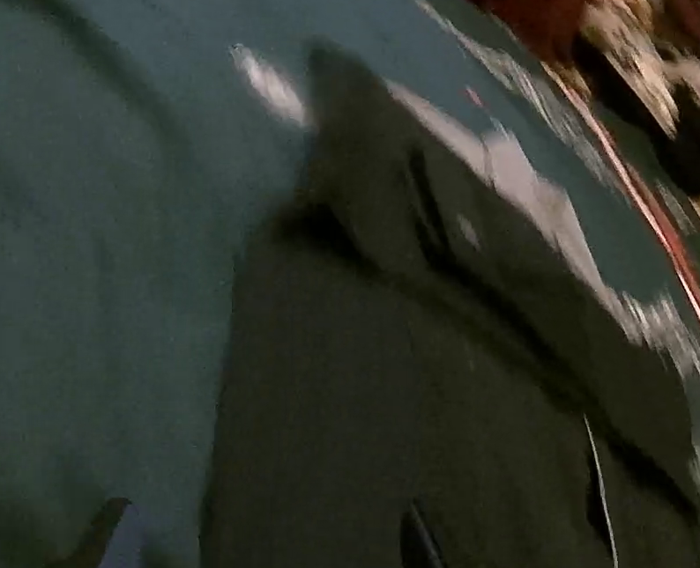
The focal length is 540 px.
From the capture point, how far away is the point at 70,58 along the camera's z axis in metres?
0.197

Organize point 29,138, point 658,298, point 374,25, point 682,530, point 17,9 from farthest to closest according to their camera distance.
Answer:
point 658,298
point 374,25
point 682,530
point 17,9
point 29,138

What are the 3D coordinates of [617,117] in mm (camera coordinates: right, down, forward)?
(788, -512, 1405)

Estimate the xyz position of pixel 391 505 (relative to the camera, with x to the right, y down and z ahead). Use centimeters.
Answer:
(1.5, 7.1, 16.6)

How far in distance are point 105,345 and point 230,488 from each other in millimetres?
53

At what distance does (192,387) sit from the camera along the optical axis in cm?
14.9

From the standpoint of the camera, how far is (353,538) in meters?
0.150

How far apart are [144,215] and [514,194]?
0.353 metres

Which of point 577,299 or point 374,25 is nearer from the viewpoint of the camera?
point 577,299

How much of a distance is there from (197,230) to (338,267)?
62 millimetres

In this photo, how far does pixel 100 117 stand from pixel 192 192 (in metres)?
0.049

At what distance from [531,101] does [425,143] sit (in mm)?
597

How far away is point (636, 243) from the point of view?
748 mm

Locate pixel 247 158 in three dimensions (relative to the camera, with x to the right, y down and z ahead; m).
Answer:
(-0.044, -0.057, 0.237)

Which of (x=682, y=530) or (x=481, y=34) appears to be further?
(x=481, y=34)

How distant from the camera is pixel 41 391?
11.8 cm

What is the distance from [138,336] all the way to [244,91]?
0.572ft

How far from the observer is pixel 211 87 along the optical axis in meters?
0.255

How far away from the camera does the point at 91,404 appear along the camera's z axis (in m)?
0.126

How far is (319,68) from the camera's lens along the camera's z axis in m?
0.357

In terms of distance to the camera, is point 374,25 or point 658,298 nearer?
point 374,25

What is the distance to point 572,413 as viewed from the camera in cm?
29.7

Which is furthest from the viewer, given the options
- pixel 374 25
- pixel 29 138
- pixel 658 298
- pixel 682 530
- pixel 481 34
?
pixel 481 34
